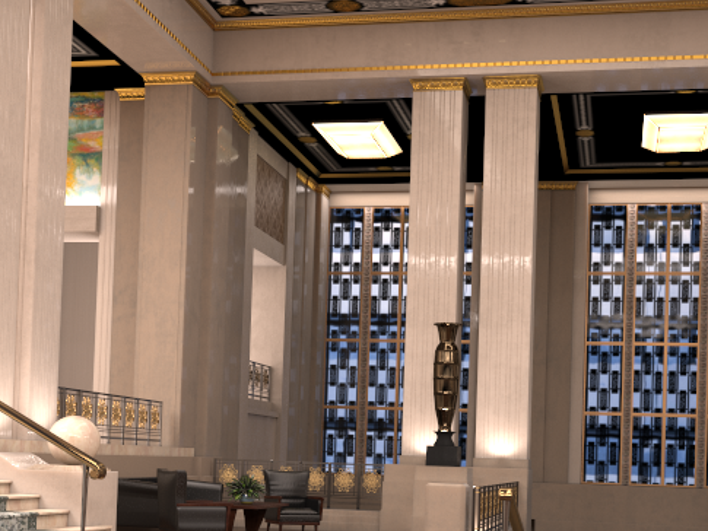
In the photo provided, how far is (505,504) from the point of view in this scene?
1211 centimetres

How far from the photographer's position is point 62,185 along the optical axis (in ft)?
46.1

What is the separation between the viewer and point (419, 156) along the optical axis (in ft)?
59.9

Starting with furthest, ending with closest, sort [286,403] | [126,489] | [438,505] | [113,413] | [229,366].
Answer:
[286,403]
[229,366]
[113,413]
[126,489]
[438,505]

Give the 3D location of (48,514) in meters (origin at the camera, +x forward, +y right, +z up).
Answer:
(11.27, -2.73, -2.22)

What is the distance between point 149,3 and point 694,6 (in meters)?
7.15

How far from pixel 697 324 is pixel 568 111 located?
608 cm

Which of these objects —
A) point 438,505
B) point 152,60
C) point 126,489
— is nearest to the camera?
point 438,505

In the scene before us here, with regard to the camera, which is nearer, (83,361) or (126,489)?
(126,489)

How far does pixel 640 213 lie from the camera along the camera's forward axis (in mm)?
24848

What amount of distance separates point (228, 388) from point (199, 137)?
12.7ft

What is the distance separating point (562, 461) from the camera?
23799 mm

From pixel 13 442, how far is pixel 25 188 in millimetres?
2669

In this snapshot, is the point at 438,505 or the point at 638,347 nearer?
the point at 438,505

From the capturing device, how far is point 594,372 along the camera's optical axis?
24552 millimetres

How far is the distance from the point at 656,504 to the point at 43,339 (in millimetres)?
13382

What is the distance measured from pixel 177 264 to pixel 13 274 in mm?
5213

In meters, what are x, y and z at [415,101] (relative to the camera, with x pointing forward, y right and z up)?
(18.40, 0.85, 2.27)

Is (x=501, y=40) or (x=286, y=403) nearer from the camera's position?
(x=501, y=40)

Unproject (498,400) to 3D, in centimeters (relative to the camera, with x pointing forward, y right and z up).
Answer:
(1751, 197, -185)

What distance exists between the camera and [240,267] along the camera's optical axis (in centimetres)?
2051

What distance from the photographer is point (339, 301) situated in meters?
25.8

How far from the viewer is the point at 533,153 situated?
1794 centimetres
